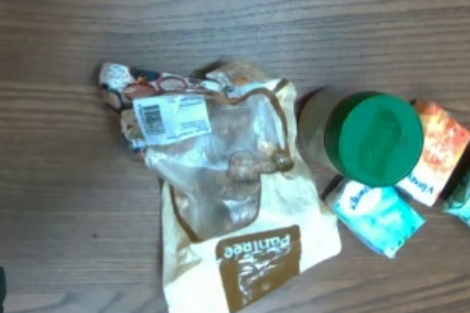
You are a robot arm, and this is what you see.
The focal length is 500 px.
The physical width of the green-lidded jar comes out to 6 centimetres.
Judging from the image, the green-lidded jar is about 10 centimetres long.
